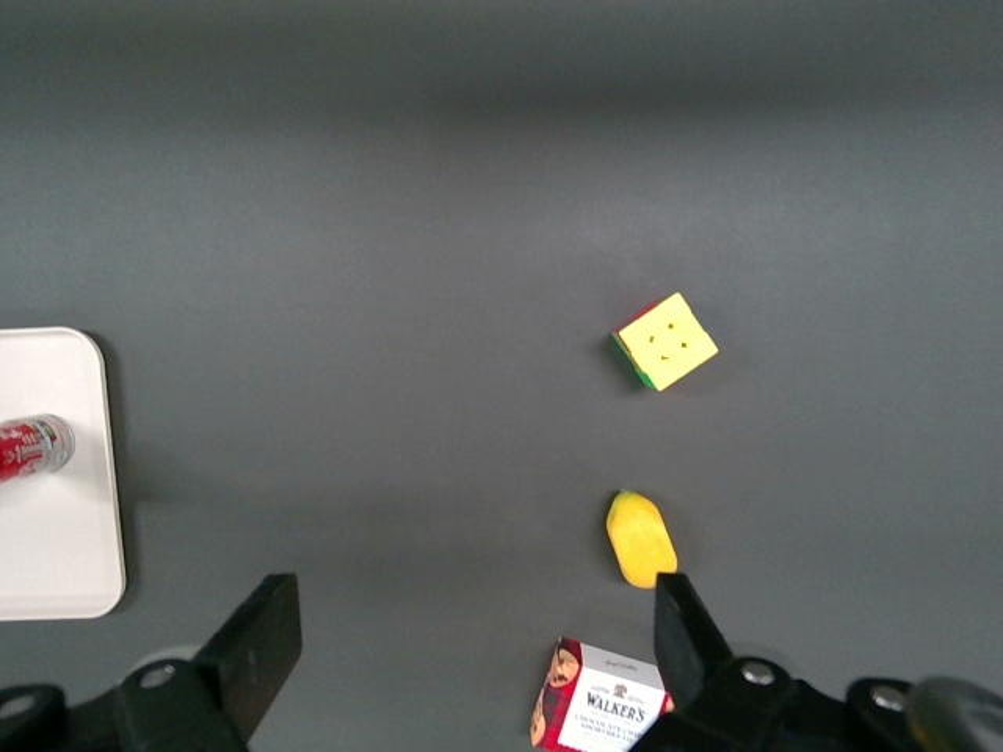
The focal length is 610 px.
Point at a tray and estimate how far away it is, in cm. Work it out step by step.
Pixel: (60, 531)
Endpoints: (62, 328), (62, 618)
Size in pixels = 618 - 328 = 290 px
True size ≈ 26.9 cm
Depth = focal length × true size / size in pixels = 610 × 26.9 / 290 = 56.6 cm
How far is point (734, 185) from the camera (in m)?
0.509
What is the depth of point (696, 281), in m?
0.516
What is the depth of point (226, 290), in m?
0.531
